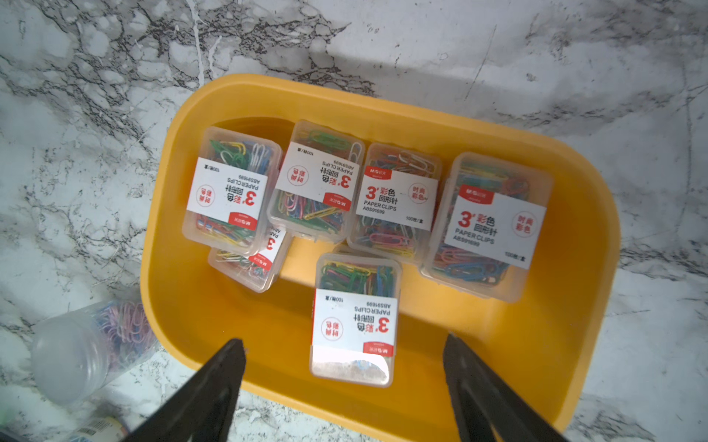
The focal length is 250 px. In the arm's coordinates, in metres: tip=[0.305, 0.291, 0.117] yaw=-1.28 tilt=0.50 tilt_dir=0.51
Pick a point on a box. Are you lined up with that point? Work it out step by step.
Box: pixel (575, 325)
Going straight down, the gripper lands at: (356, 308)
Offset right in the picture ≈ 0.116 m
Offset up in the picture ≈ -0.001 m
Picture right, in the arm's axes = (cos(yaw), sin(yaw)) = (cos(-1.28), sin(-1.28)) = (0.287, -0.958)
Picture up, in the arm's axes = (-sin(yaw), cos(yaw)) = (0.958, 0.287)
Move = offset right * picture right + offset up * picture up = 0.116 * (0.287, -0.958) + (-0.001) * (0.958, 0.287) = (0.032, -0.111) m
Goal = tip + move = (0.305, 0.291) + (0.032, -0.111) = (0.337, 0.180) m
Distance to move = sqrt(0.032^2 + (-0.111)^2) = 0.116 m
Lined up (within 0.02 m)? 0.116 >= 0.02, so no
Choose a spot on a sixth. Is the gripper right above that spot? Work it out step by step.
Sixth: pixel (248, 263)
Going straight down, the gripper lands at: (356, 308)
Offset right in the picture ≈ -0.080 m
Offset up in the picture ≈ 0.019 m
Picture right, in the arm's axes = (cos(yaw), sin(yaw)) = (cos(-1.28), sin(-1.28)) = (0.287, -0.958)
Picture up, in the arm's axes = (-sin(yaw), cos(yaw)) = (0.958, 0.287)
Move = offset right * picture right + offset up * picture up = -0.080 * (0.287, -0.958) + 0.019 * (0.958, 0.287) = (-0.005, 0.082) m
Goal = tip + move = (0.305, 0.291) + (-0.005, 0.082) = (0.300, 0.373) m
Distance to move = sqrt((-0.005)^2 + 0.082^2) = 0.082 m
Lined up (within 0.02 m)? 0.082 >= 0.02, so no
